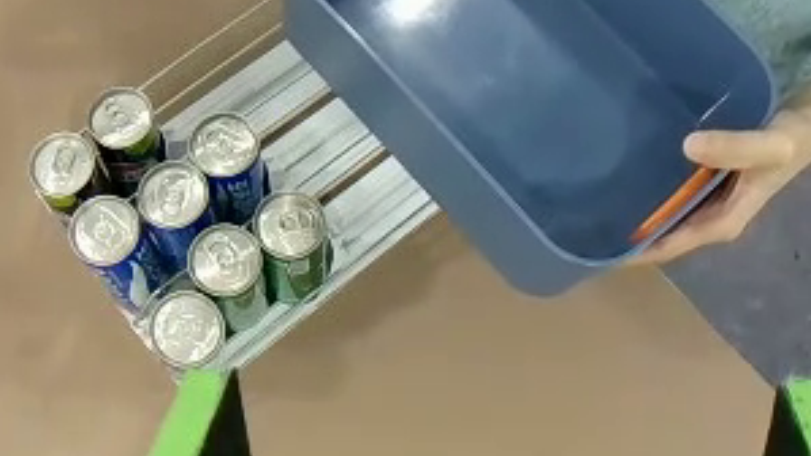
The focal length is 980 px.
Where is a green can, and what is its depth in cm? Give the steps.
Pixel: (294, 240)
Edge pixels: (263, 255), (329, 238)
Span in pixels = √((329 − 263)² + (255 − 238)²) = 68 px
Real span ≈ 4.8 cm
Depth = focal length × real span / span in pixels = 980 × 4.8 / 68 = 69.2 cm
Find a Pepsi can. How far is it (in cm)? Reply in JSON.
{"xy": [107, 237], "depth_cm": 64.4}
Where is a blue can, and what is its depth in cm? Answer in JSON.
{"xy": [174, 191], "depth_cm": 66.6}
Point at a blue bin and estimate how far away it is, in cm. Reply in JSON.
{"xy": [481, 9], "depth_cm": 66.3}
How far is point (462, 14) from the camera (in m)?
0.659
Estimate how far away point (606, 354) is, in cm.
80.6
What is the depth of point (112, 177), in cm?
74.3
